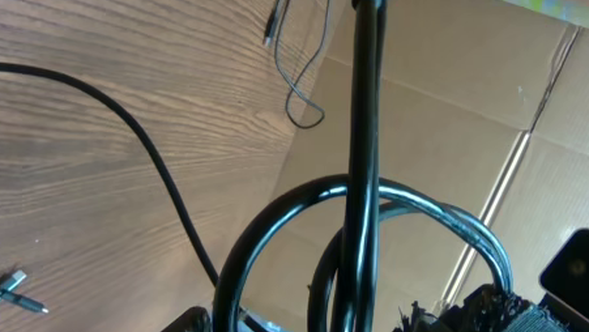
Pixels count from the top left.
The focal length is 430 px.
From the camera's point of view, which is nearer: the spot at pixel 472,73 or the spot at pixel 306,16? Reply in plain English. Pretty sure it's the spot at pixel 306,16.
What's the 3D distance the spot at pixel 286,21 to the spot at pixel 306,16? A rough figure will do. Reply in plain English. I get 79 mm.
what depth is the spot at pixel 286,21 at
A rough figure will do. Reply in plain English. 638 mm or so.
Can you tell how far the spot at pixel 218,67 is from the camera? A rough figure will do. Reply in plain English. It's roughly 510 mm from the lens.
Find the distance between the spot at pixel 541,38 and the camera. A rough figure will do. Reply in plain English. Maybe 780 mm.
